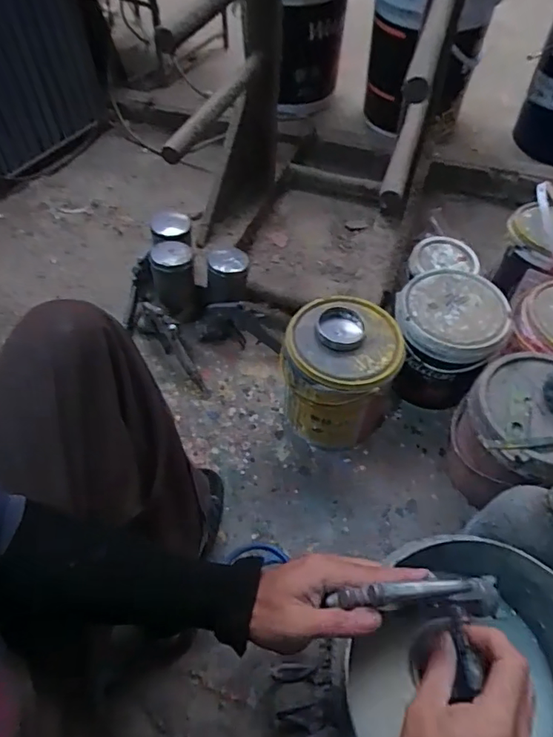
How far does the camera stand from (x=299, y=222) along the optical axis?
1310 millimetres

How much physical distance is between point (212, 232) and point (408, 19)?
77.0 cm

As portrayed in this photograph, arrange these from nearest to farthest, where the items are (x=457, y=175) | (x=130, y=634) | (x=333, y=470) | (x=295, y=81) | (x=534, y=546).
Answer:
(x=534, y=546) → (x=130, y=634) → (x=333, y=470) → (x=457, y=175) → (x=295, y=81)

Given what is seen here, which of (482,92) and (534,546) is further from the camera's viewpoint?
(482,92)

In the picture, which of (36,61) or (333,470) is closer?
(333,470)

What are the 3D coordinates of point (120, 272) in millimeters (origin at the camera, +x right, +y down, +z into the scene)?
(-352, -217, 1142)

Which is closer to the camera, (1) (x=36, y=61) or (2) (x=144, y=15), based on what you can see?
(1) (x=36, y=61)

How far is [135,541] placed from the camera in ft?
1.45

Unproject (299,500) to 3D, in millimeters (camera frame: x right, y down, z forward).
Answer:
(38, 224, 856)

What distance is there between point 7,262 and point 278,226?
0.65 m

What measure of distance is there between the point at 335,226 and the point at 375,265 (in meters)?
0.24

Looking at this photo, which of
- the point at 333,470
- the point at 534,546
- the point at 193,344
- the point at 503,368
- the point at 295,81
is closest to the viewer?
the point at 534,546

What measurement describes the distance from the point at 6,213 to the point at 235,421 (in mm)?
855

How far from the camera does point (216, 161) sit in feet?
4.66

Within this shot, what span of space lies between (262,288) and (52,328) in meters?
0.61

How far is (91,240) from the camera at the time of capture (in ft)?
3.98

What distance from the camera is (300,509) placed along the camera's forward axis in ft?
2.79

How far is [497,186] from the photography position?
133.2 cm

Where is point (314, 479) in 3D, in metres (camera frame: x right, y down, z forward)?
(0.066, 0.192, 0.874)

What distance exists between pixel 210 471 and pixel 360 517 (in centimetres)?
26.4

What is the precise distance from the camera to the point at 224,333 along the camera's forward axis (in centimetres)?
102.9

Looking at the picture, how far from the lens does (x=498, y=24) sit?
1.69m

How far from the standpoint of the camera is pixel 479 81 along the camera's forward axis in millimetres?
1635
